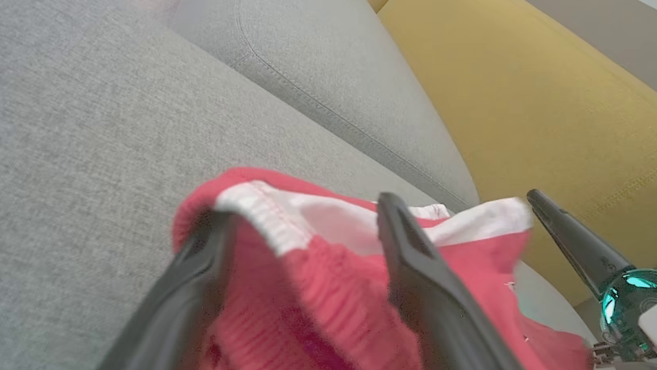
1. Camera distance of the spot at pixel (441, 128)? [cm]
around 77.7 cm
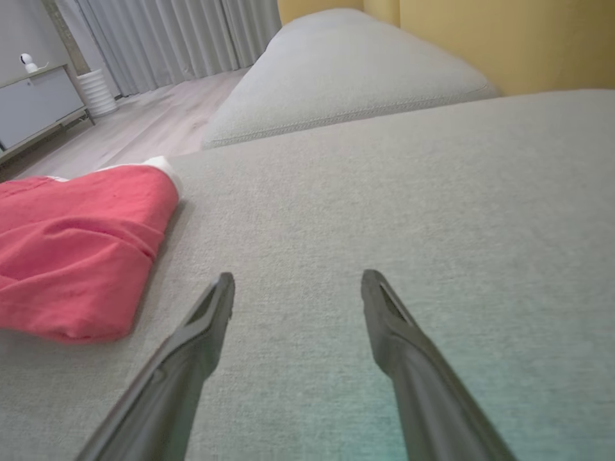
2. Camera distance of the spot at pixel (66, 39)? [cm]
around 276.2 cm
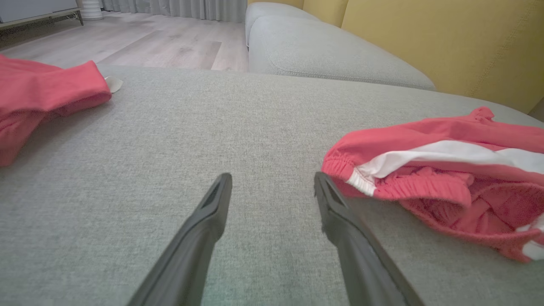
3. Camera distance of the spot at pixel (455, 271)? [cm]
around 13.5 cm
